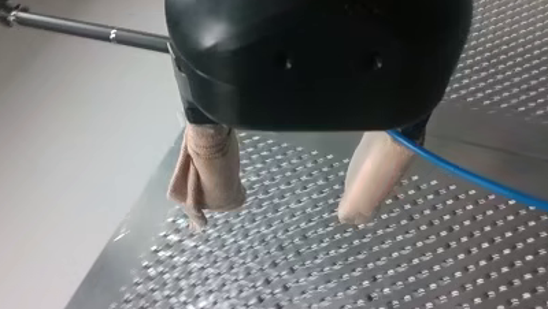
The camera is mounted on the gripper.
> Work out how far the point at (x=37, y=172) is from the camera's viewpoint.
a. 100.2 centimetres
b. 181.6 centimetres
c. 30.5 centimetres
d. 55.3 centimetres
d
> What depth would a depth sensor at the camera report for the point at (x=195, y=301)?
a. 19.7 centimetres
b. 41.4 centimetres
b
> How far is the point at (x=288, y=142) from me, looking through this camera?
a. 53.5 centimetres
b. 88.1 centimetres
a
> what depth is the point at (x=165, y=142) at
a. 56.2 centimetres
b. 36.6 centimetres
a
